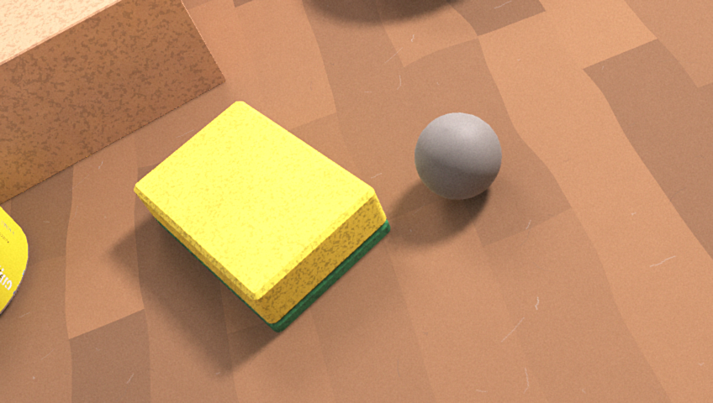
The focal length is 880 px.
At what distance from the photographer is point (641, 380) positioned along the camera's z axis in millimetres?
298

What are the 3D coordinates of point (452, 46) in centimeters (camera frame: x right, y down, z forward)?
(4.8, -7.7, 43.6)

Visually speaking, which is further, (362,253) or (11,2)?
(11,2)

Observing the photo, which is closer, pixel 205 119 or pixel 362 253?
pixel 362 253

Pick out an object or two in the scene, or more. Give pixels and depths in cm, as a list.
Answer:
- ball (457, 156): 34.6 cm

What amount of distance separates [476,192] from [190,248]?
12.7 centimetres

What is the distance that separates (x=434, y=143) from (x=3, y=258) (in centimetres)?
20.9

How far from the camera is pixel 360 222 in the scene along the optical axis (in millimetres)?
356

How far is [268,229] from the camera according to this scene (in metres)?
0.357

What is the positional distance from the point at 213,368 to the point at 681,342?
0.586 feet

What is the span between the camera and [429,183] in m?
0.357

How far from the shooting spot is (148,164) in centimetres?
45.0

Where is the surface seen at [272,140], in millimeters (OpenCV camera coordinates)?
(-37, -27, 391)

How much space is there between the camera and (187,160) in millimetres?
400

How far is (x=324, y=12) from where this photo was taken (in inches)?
19.21

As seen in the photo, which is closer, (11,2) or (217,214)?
(217,214)

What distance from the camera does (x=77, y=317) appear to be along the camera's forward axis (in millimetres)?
397

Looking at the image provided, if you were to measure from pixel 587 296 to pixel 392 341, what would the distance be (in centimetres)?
7.5
